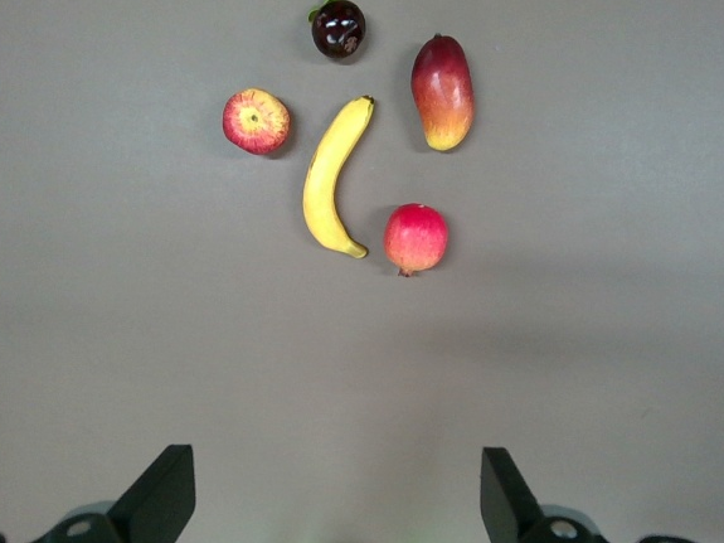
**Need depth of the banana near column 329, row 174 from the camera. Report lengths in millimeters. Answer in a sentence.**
Measured from the camera, the banana near column 329, row 174 is 578 millimeters away.

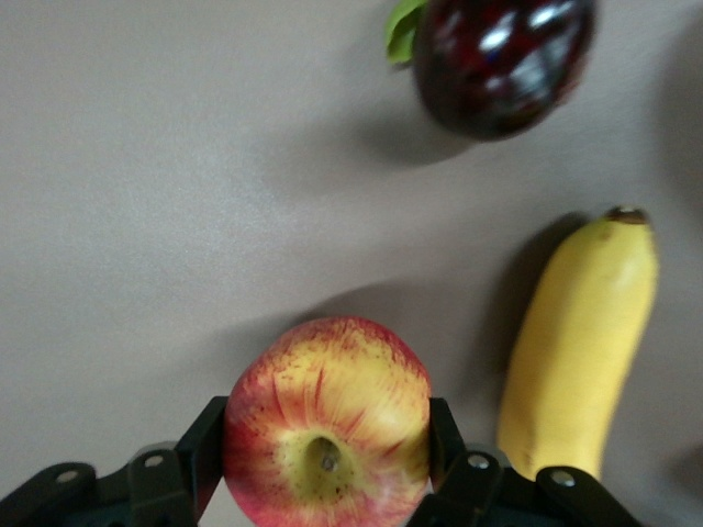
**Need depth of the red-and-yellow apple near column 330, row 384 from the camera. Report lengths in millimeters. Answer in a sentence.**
Measured from the camera, the red-and-yellow apple near column 330, row 384 is 122 millimeters away.

